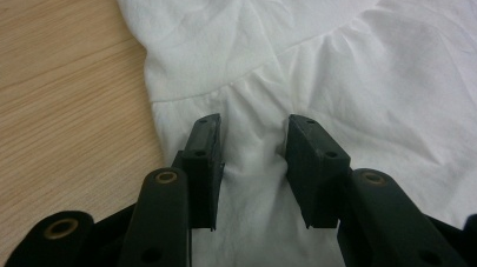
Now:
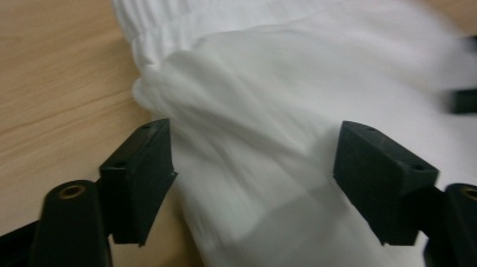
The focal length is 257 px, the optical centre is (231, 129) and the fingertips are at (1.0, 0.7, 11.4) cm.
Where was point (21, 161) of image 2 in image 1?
[14, 115]
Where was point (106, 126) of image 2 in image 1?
[97, 78]
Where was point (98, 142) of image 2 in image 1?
[90, 92]
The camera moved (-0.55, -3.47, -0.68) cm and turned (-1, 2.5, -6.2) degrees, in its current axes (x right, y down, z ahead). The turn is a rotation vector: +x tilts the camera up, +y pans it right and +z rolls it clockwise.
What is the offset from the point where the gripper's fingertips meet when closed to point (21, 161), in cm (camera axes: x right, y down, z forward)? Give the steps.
In image 1: (14, 115)
Lens distortion: small
With the camera's turn undone = (14, 115) rotated by (1, -2.5, 6.2) degrees = (-3, 85)
Shift in y = 85 - 161 = -76 px
Pixels from centre = 85 - 129 = -44 px
Depth = (focal length * move down - pixels from centre * move ahead) / shift = (257 * (-3.47) - (-44) * (-0.68)) / (-76) = (-891.79 - 29.92) / (-76) = -921.71 / (-76) = 12.1 cm
Right of the camera = (x - centre x) * depth / focal length = (21 - 231) * 12.1 / 257 = -9.9 cm
Down from the camera = (y - centre y) * depth / focal length = (161 - 129) * 12.1 / 257 = 1.5 cm
From the fingertips = (right, down, depth) - fingertips = (-9.9, 1.5, 12.1) - (1.0, 0.7, 11.4) = (-10.9, 0.8, 0.7) cm
If I closed now, would that point be between the fingertips? no
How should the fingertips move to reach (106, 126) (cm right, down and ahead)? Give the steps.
In image 1: (97, 78)
Lens distortion: small
With the camera's turn undone = (97, 78) rotated by (1, -2.5, 6.2) degrees = (89, 57)
Shift in y = 57 - 126 = -69 px
Pixels from centre = 57 - 129 = -72 px
Depth = (focal length * move down - pixels from centre * move ahead) / shift = (257 * (-3.47) - (-72) * (-0.68)) / (-69) = (-891.79 - 48.96) / (-69) = -940.75 / (-69) = 13.6 cm
Right of the camera = (x - centre x) * depth / focal length = (106 - 231) * 13.6 / 257 = -6.6 cm
Down from the camera = (y - centre y) * depth / focal length = (126 - 129) * 13.6 / 257 = -0.2 cm
From the fingertips = (right, down, depth) - fingertips = (-6.6, -0.2, 13.6) - (1.0, 0.7, 11.4) = (-7.6, -0.9, 2.2) cm
If I closed now, would that point be between the fingertips? no
